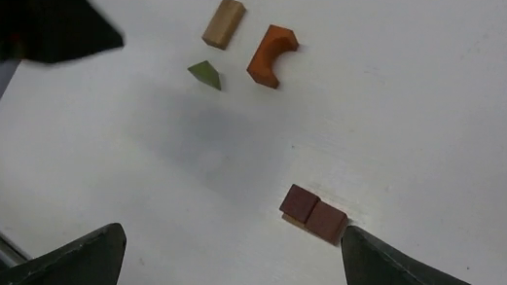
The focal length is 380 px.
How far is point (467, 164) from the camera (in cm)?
35.0
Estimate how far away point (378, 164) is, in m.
0.38
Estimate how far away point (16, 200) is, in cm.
55.7
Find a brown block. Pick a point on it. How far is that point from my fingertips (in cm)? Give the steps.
Where the fingertips would meet: at (230, 234), depth: about 14.9 cm
Brown block: at (230, 13), depth: about 46.9 cm
Ahead = object depth - fingertip depth = 46.9 - 14.9 = 32.0 cm
Right of the fingertips: about -1.4 cm
Down from the fingertips: about -23.1 cm
Total distance = sqrt(ahead^2 + right^2 + down^2) = sqrt(32.0^2 + (-1.4)^2 + (-23.1)^2) = 39.5 cm
